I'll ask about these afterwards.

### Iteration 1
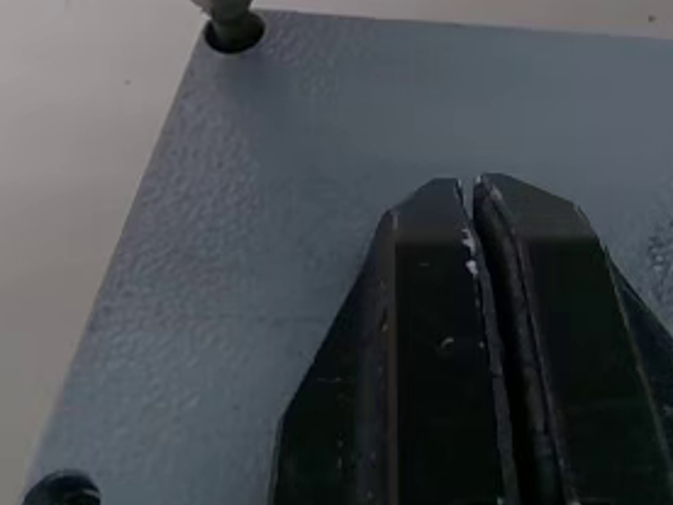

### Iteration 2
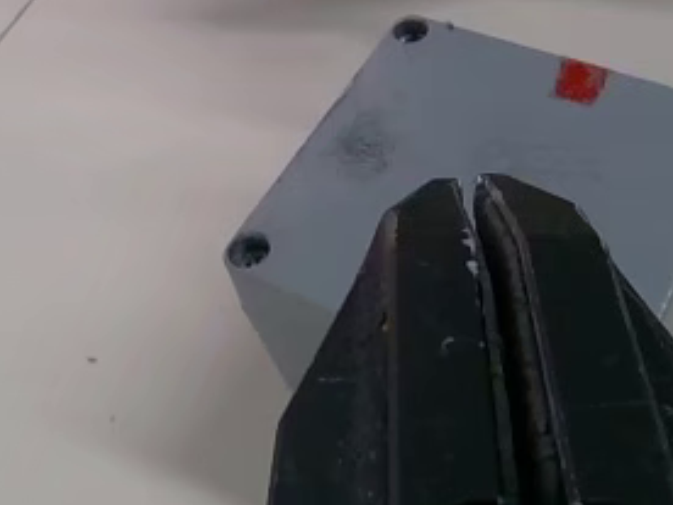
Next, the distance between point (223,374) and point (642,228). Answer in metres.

About 0.110 m

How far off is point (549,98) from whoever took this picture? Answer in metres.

About 0.180 m

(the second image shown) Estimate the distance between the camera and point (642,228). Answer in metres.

About 0.161 m

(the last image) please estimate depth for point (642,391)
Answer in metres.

About 0.065 m

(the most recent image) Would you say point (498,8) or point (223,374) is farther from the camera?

Point (498,8)

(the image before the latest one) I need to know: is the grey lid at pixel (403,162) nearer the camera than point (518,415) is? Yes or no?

No

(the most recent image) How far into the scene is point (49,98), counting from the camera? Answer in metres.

About 0.298 m

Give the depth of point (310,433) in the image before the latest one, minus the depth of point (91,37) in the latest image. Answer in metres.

-0.240 m

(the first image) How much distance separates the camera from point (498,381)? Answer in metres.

About 0.070 m

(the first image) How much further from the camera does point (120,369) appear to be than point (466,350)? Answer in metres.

About 0.026 m

